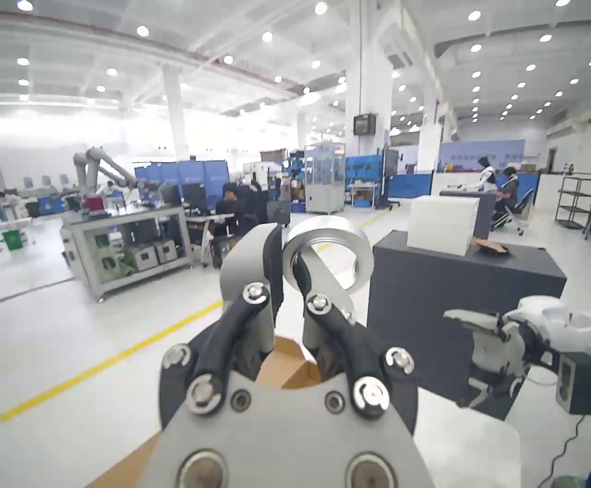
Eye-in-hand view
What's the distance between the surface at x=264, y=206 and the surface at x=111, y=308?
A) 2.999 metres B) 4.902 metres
A
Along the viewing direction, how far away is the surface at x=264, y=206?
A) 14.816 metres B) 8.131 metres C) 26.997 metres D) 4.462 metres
D
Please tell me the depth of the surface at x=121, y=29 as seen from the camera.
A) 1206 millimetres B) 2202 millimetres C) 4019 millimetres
C
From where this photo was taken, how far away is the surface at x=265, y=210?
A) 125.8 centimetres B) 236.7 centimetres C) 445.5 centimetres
C
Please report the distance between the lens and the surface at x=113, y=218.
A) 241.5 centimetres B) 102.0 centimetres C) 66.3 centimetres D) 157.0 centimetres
A
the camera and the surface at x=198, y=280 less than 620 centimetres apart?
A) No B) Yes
B
